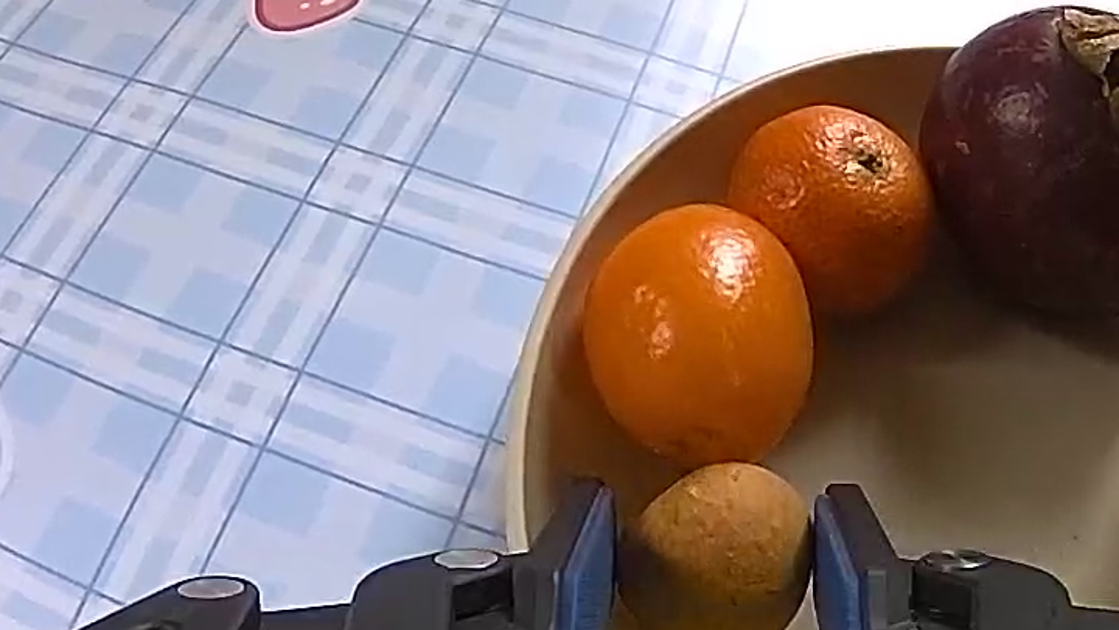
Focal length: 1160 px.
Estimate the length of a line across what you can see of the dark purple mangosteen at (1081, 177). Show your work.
Physical size ≈ 5.7 cm
Endpoints: (1061, 322), (1105, 11)
Size in pixels = √((1105 − 1061)² + (322 − 11)²) = 314 px
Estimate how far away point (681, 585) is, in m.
0.137
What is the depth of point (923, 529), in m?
0.191
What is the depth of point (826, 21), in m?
0.274
